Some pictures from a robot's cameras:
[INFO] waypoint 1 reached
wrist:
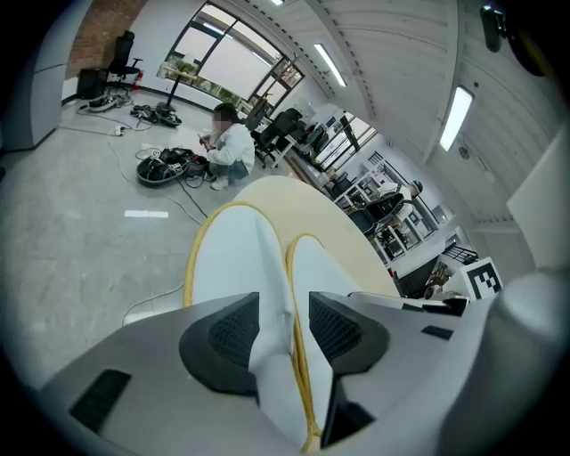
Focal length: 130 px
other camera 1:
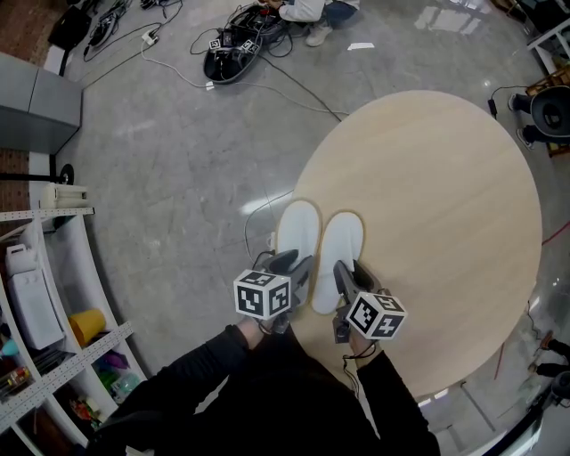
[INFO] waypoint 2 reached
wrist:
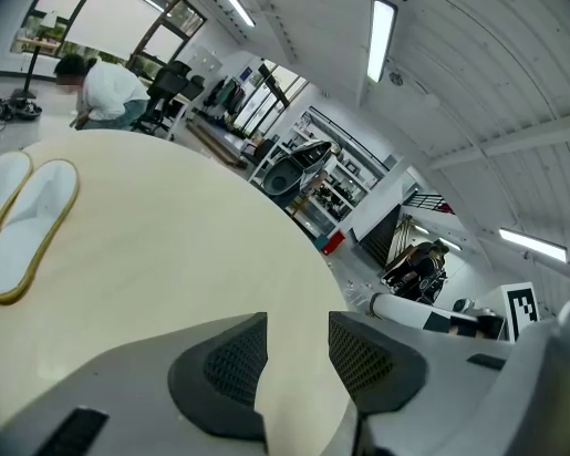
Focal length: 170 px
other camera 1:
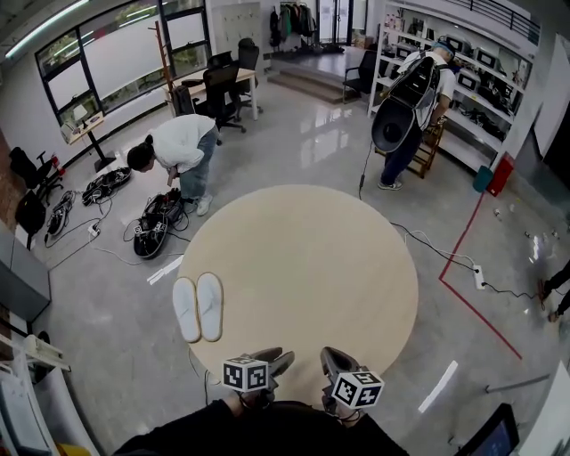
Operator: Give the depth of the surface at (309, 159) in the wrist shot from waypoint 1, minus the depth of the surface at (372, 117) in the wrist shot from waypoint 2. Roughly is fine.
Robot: 2.9 m.
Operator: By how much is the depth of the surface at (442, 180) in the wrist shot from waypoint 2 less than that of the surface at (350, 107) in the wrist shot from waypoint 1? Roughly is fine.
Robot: 0.7 m.
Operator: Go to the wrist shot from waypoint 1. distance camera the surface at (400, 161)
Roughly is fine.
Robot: 6.3 m.
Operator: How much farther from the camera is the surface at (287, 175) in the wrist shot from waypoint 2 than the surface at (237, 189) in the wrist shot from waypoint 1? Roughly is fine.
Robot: 0.3 m.
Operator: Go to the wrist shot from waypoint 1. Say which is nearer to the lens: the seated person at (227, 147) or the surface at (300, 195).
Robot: The surface at (300, 195).
